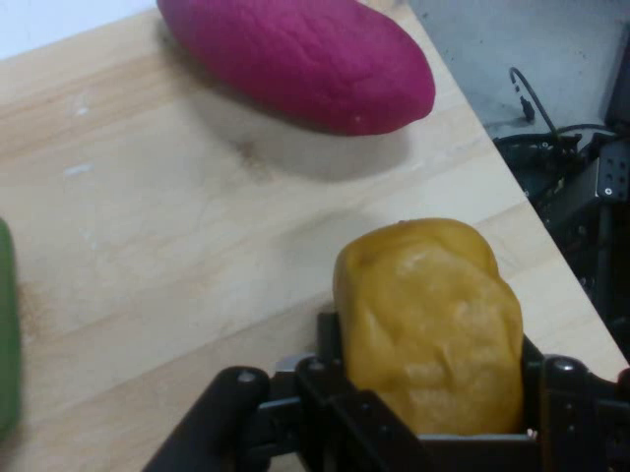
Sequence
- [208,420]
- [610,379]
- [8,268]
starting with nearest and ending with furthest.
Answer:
[208,420]
[8,268]
[610,379]

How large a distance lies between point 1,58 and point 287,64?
12.4 centimetres

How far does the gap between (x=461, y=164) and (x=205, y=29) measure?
11.5 centimetres

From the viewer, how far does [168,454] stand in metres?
0.102

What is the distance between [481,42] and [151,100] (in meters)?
0.957

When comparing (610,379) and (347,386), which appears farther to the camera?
(610,379)

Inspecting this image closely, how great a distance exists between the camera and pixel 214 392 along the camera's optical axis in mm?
124

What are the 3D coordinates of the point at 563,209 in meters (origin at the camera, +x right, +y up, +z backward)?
(0.268, 0.028, -0.650)

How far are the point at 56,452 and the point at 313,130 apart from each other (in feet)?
0.499

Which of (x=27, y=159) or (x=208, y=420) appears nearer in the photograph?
(x=208, y=420)

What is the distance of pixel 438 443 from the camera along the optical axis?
113mm

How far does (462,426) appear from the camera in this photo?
13.7cm

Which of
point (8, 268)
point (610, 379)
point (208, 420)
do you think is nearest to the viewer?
point (208, 420)

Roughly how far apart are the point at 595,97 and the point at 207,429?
1.112m

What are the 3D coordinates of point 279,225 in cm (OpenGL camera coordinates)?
(-1.4, 0.4, -23.4)

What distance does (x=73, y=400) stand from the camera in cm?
20.8

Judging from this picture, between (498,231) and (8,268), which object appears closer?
(8,268)

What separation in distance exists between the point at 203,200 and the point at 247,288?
1.57 inches

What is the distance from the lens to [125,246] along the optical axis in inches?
8.91

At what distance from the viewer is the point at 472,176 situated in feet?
0.811

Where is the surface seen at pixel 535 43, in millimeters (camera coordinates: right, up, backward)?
(396, 347, -1087)

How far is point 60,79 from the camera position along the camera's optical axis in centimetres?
24.4

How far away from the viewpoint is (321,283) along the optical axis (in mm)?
228
